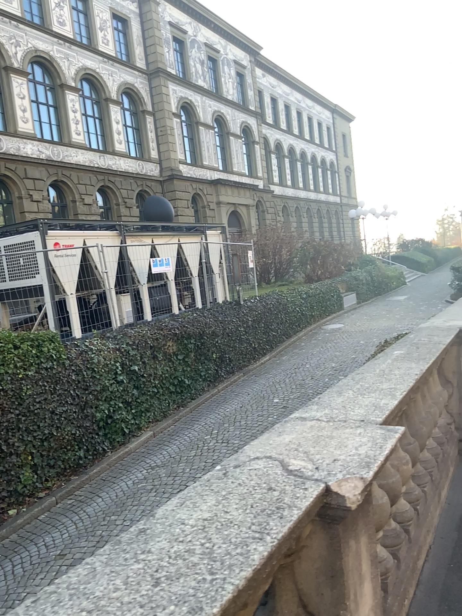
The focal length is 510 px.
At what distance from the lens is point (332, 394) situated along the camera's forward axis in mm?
2104

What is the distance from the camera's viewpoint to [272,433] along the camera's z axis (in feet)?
5.48

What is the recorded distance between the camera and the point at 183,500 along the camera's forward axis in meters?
1.22

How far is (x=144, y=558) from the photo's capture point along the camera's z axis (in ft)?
3.18

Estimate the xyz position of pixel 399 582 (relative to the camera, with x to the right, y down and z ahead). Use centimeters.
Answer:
(76, 126, 228)

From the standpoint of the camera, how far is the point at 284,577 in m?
1.48

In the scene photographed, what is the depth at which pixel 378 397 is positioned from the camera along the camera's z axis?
6.74ft

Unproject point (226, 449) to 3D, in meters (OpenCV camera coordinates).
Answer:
(-0.01, 0.45, 1.56)

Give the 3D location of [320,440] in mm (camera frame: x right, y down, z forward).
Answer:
(277, 428, 1567)

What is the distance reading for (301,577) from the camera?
147 centimetres

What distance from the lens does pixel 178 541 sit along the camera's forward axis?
1021 mm

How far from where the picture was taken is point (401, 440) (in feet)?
9.44

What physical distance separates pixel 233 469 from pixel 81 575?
51cm

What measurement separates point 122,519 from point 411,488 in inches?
85.8
